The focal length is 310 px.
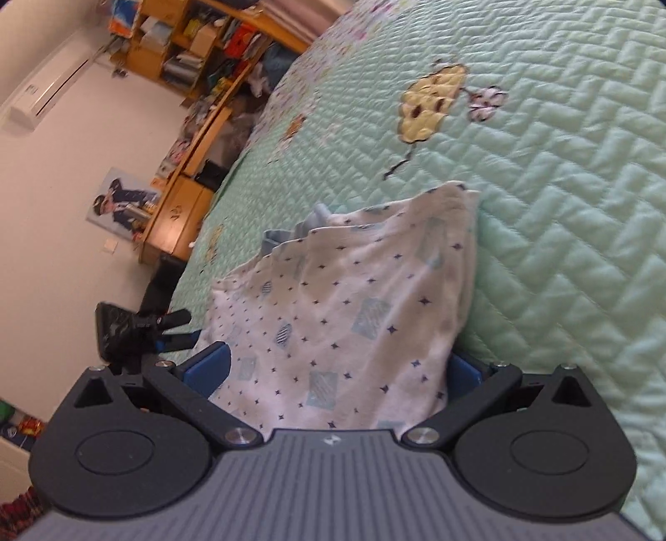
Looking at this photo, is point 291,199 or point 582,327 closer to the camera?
point 582,327

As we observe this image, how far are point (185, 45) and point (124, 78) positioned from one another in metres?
0.681

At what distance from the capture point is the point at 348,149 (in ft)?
1.002

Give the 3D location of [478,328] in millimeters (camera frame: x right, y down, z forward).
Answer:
(61, 24, 119)

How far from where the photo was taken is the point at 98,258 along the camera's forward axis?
5.256 feet

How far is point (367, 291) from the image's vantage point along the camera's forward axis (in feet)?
0.510

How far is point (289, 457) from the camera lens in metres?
0.050

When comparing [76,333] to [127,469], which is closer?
[127,469]

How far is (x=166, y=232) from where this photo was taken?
144.8cm

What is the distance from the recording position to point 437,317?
0.121 meters

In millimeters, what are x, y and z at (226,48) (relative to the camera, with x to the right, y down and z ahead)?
(-751, -1550, 1646)

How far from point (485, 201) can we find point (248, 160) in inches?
35.03

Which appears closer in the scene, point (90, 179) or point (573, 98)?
point (573, 98)

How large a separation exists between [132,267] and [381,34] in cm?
197.9

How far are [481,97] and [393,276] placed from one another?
142 millimetres

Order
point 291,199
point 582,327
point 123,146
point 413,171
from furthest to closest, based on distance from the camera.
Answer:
point 123,146
point 291,199
point 413,171
point 582,327

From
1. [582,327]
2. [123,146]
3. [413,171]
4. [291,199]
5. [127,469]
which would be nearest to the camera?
[127,469]

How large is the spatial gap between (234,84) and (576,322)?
2.245 m

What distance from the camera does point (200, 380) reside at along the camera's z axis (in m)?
0.100

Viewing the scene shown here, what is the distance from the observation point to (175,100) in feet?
6.854

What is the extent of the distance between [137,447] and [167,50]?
8.659 feet

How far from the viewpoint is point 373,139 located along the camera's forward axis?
0.271 meters

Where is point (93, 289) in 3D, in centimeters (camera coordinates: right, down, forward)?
(-156.0, 12.2, 155.5)
